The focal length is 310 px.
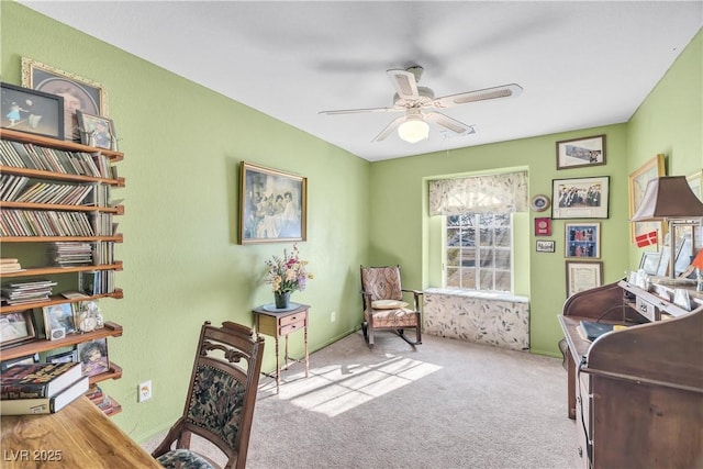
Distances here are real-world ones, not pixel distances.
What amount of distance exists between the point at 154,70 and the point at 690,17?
3146 mm

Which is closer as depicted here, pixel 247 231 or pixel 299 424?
pixel 299 424

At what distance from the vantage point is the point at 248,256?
2863 mm

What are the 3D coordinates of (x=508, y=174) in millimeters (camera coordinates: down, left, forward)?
(-765, -1983, 3977)

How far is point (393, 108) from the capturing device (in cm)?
217

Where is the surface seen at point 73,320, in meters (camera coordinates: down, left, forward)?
(0.44, 1.44, 1.62)

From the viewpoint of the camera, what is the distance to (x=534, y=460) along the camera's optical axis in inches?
75.1

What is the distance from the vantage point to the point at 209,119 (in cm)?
250

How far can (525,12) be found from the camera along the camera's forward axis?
1.61 metres

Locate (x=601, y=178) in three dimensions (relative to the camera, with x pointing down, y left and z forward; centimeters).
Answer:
(-59, -263, 331)

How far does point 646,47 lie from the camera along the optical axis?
6.24 ft

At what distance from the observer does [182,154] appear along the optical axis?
231cm

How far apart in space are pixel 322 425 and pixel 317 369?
93 centimetres

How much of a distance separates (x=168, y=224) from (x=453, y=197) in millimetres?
3472

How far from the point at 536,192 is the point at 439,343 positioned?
7.04 ft

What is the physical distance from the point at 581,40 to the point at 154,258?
9.83ft

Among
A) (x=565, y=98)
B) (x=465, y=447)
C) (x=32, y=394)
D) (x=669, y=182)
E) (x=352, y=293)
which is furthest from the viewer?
(x=352, y=293)

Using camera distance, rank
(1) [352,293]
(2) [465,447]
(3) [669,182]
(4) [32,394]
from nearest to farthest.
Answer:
(4) [32,394] → (3) [669,182] → (2) [465,447] → (1) [352,293]

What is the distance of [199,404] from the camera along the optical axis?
53.0 inches

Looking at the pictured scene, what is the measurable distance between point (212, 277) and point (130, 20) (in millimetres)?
1723

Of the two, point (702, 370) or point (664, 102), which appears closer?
point (702, 370)

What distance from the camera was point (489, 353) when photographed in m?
3.62

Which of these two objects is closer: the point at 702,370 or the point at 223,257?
the point at 702,370
